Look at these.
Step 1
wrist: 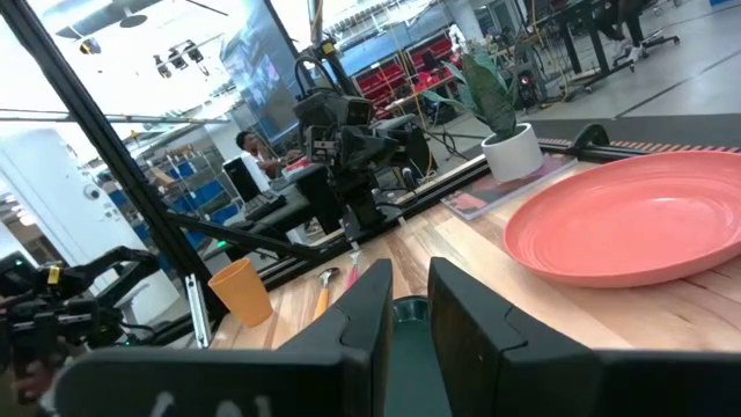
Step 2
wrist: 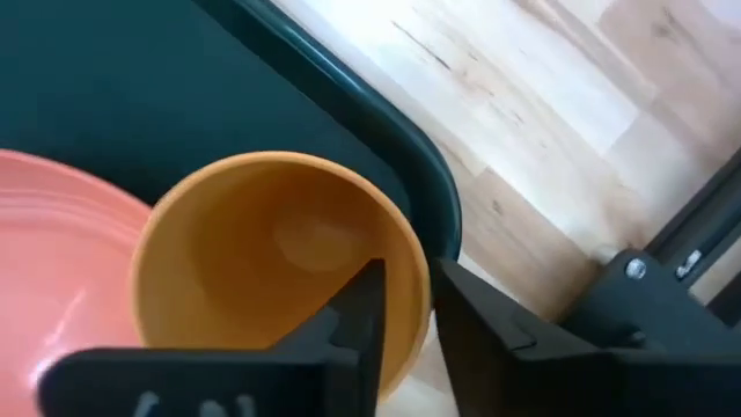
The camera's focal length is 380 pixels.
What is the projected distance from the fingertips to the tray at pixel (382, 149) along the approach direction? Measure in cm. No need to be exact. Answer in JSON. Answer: {"result_cm": 10}
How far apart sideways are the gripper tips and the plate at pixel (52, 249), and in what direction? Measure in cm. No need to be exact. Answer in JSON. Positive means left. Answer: {"left_cm": 17}
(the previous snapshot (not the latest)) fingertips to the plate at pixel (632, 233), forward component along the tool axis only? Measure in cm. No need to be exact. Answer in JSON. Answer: {"result_cm": 27}
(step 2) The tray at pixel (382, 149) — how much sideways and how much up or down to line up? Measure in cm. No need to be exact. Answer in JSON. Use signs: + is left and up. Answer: {"left_cm": 1, "up_cm": 2}
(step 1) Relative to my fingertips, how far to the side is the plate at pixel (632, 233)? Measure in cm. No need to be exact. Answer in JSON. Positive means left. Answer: {"left_cm": -27}
